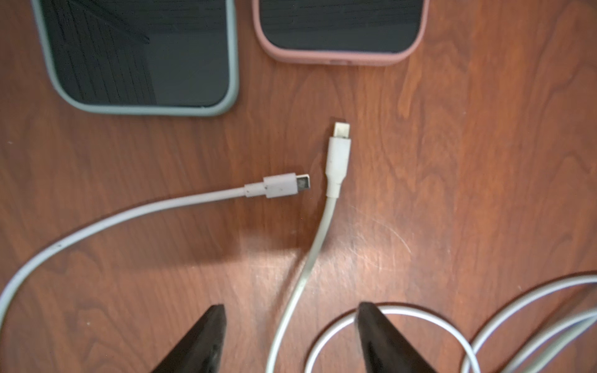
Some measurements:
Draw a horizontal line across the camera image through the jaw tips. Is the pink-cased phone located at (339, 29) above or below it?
In the camera image, the pink-cased phone located at (339, 29) is above the jaw tips.
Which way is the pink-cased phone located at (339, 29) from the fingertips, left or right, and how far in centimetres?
1.9 centimeters to the right to line up with the pink-cased phone located at (339, 29).
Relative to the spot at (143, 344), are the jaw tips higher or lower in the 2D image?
The jaw tips are higher in the 2D image.
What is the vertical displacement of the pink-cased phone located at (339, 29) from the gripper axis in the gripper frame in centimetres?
Shift 10.5 centimeters up to line up.
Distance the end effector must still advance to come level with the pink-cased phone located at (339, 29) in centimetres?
Approx. 5.0 centimeters.
